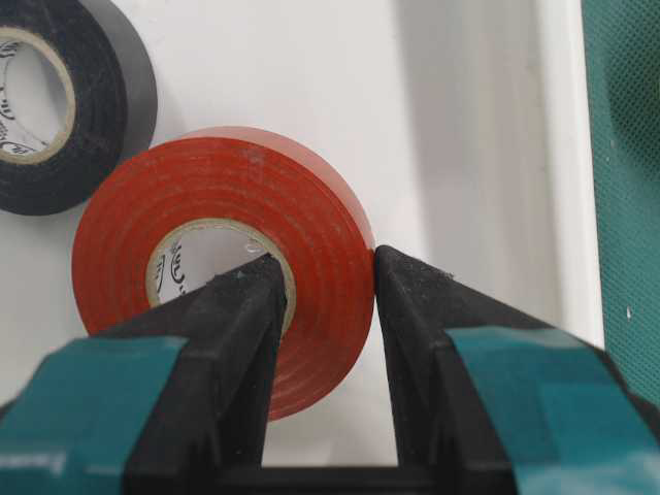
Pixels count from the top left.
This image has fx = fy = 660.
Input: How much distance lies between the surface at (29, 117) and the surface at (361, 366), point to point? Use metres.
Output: 0.124 metres.
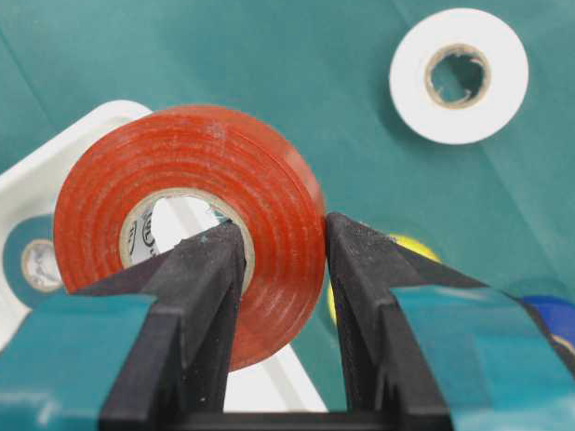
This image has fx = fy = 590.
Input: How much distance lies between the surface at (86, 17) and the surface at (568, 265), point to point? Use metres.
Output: 0.352 metres.
